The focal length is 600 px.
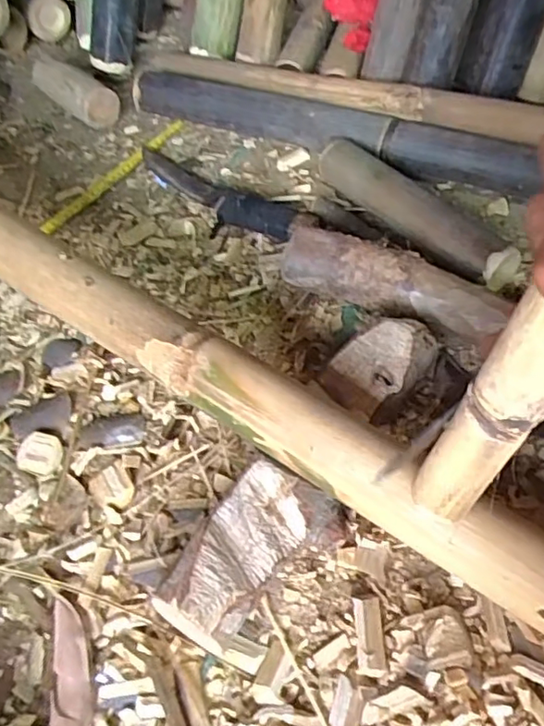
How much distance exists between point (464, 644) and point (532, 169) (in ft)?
1.66

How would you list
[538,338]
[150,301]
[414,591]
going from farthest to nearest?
[150,301]
[414,591]
[538,338]

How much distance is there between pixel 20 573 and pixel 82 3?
0.84 m

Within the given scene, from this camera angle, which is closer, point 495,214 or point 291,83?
point 495,214

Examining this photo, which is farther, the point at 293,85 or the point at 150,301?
the point at 293,85

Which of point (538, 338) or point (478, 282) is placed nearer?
point (538, 338)

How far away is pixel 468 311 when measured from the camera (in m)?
0.57

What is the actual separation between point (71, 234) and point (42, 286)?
0.23 meters

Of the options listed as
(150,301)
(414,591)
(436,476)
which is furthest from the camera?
(150,301)

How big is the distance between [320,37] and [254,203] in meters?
0.35

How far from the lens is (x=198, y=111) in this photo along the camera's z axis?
81.3 cm

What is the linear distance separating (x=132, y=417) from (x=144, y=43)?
0.68 m

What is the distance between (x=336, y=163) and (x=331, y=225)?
74 millimetres

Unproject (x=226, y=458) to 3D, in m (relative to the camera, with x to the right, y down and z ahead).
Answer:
(-0.042, 0.087, 0.546)

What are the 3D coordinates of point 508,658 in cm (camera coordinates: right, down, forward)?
(17.3, 21.6, 43.2)

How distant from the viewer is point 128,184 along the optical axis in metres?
0.79

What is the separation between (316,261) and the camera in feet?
1.99

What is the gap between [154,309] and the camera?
51.1 cm

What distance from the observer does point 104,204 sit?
2.544 ft

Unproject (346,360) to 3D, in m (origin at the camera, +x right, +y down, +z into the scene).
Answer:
(0.068, -0.003, 0.546)

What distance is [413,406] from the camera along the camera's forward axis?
56.4 cm

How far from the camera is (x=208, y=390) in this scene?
1.558 feet

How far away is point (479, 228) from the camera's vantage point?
0.61 metres
